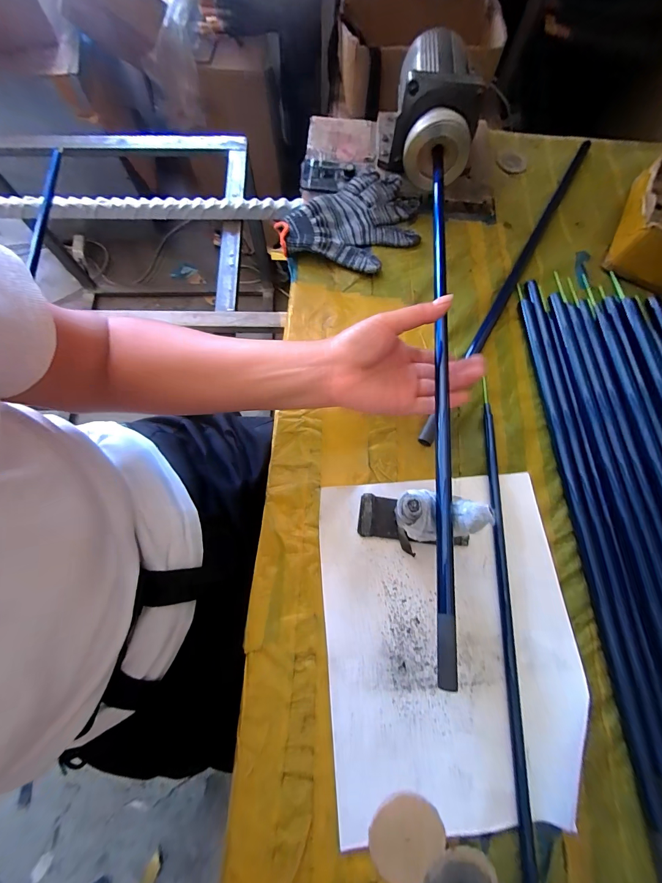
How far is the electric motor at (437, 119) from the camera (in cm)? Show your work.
Edges: (449, 29), (422, 191)
Physical size ≈ 20.9 cm
Apparent size = √((449 - 422)² + (191 - 29)²) = 164 px
Focal length ≈ 340 px
Depth = focal length · physical size / apparent size = 340 · 20.9 / 164 = 43.3 cm
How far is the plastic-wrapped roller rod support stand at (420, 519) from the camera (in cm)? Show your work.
Edges: (357, 526), (493, 518)
Physical size ≈ 11.8 cm
Apparent size = √((493 - 357)² + (526 - 518)²) = 136 px
Depth = focal length · physical size / apparent size = 340 · 11.8 / 136 = 29.5 cm
